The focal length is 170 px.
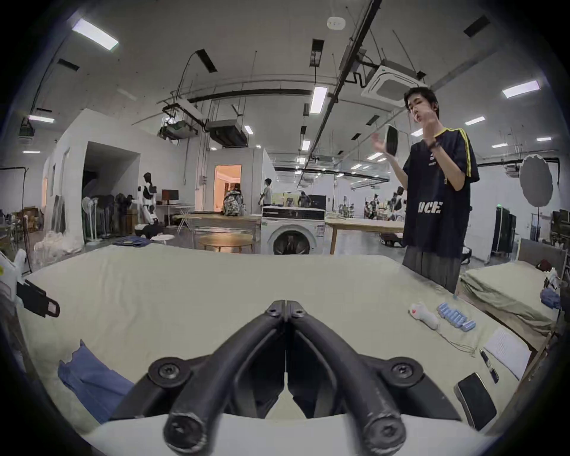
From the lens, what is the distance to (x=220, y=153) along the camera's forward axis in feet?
20.07

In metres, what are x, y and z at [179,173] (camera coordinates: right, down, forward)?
(-4.007, -2.086, 5.402)

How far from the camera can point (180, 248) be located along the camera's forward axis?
1016 mm

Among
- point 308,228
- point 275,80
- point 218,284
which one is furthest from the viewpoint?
point 275,80

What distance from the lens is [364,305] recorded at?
0.50 meters

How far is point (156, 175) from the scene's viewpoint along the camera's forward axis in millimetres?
4273

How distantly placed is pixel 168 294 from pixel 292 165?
27.271ft

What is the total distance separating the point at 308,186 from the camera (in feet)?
25.40

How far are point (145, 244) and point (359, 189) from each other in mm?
8111

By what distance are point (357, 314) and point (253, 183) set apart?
635.5 cm

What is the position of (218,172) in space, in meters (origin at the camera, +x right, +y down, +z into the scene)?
(-2.807, -2.349, 6.603)

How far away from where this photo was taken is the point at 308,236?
154.9 cm

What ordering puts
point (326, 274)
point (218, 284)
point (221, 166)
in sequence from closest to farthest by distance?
1. point (218, 284)
2. point (326, 274)
3. point (221, 166)

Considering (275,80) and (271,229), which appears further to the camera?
(275,80)

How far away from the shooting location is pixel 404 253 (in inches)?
130.74

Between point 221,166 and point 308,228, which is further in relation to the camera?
point 221,166

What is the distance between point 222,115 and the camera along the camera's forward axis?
19.687ft

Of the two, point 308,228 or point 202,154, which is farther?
point 202,154

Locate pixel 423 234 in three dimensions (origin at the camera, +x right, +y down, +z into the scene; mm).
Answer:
(669, 32, 634)

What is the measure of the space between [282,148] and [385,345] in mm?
8996

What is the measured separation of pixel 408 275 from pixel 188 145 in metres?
7.19

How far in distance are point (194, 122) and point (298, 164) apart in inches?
203.32

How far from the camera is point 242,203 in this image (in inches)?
70.09
